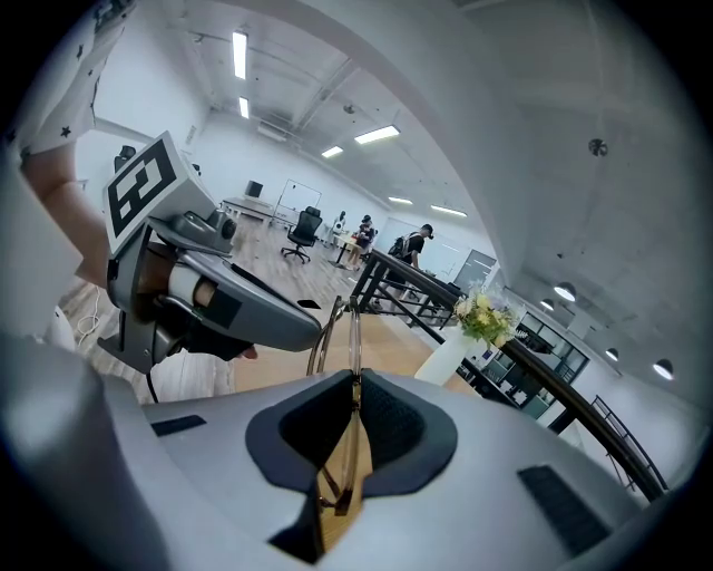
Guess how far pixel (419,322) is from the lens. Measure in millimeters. 967 mm.
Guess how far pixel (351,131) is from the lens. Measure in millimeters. 3267 mm.
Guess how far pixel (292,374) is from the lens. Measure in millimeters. 333 mm.
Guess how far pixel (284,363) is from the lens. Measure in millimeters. 349 mm.
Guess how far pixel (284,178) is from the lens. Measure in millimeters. 4542 mm.
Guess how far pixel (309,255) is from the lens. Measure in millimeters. 3999 mm.
